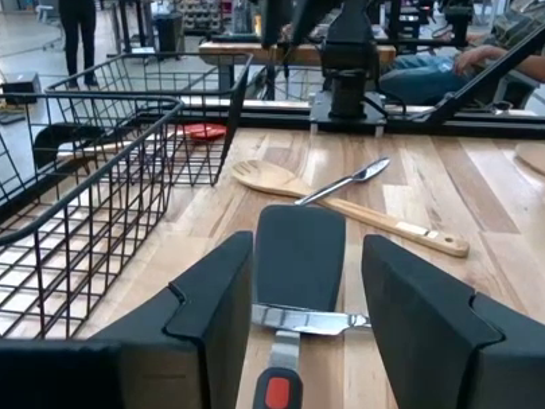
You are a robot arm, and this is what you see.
Sliding the wooden handle at <447, 242> over to the silver metal knife at <347, 180> would move it in the image in this vertical direction: up.
compared to the silver metal knife at <347, 180>, the wooden handle at <447, 242> is more to the right in this shot.
